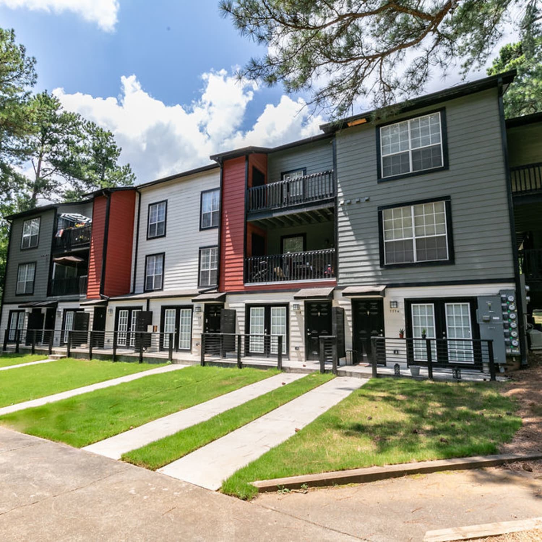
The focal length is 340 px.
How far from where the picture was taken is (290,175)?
15812mm

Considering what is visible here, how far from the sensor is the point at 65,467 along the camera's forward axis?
4.36m

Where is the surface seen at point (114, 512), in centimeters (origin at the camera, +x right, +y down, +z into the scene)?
(-151, 232, 324)

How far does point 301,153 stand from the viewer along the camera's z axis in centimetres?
1547

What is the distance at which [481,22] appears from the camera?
7426 mm

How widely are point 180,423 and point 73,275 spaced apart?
2058cm

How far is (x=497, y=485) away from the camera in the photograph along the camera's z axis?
3.60 m

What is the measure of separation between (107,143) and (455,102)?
34.7 meters

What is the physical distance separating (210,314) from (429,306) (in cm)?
918

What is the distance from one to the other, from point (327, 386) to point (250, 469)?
5038 millimetres

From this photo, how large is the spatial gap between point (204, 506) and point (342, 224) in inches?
428

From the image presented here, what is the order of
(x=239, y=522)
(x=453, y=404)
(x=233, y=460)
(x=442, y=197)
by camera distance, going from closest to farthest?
(x=239, y=522)
(x=233, y=460)
(x=453, y=404)
(x=442, y=197)

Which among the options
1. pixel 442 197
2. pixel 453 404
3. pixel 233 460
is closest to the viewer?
pixel 233 460

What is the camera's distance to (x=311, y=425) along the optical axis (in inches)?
226

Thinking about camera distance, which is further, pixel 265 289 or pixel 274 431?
pixel 265 289

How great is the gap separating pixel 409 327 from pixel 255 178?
31.1ft

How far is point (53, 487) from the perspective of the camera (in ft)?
12.4

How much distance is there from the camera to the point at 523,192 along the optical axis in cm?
1070

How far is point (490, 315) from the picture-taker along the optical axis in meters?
9.77

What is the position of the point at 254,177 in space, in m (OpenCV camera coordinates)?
(-0.78, -4.43, 15.88)

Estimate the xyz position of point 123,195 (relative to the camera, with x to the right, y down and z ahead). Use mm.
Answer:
(-8605, -4413, 19594)

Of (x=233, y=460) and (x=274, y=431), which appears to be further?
(x=274, y=431)

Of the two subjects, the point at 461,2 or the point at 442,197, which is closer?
the point at 461,2
